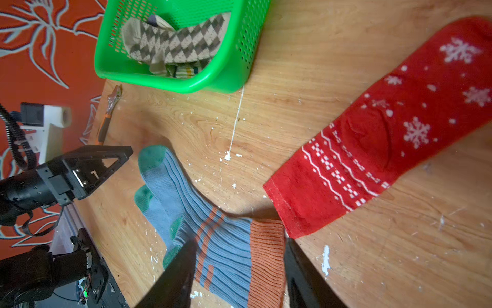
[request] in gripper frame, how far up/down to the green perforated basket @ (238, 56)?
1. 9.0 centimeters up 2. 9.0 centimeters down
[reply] 1
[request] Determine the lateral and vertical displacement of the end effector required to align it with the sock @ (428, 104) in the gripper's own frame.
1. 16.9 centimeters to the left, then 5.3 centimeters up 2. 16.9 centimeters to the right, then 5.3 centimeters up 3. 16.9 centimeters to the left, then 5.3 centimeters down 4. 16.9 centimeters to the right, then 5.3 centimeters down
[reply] 2
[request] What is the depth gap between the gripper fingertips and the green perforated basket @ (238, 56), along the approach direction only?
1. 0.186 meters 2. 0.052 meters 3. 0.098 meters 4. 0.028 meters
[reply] 1
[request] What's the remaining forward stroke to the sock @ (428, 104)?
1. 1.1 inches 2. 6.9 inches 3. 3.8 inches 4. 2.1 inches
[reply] 3
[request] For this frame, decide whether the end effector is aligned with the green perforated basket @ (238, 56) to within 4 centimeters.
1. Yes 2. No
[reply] 2
